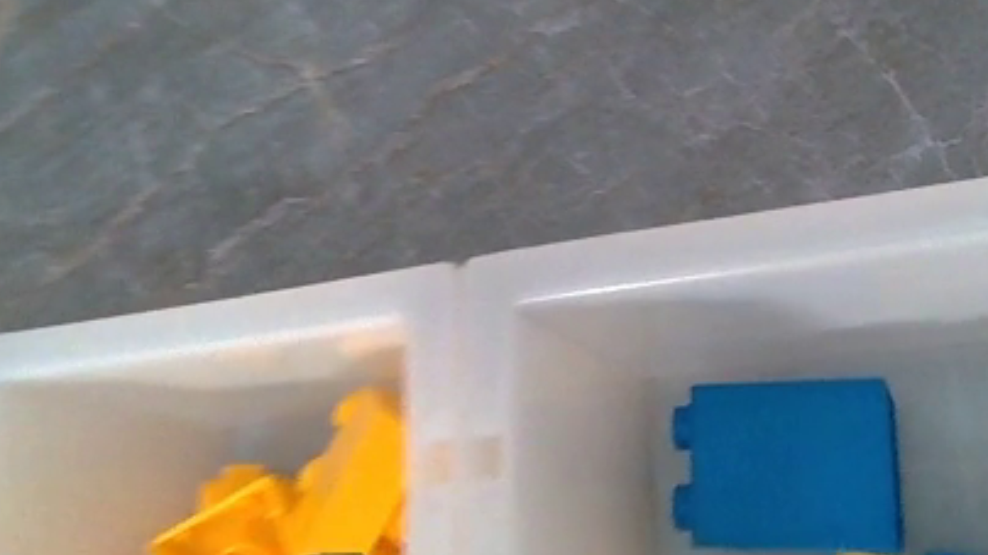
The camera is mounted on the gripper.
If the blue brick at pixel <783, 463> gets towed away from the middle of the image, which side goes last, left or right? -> left
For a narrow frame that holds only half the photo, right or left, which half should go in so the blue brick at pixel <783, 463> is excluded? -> left
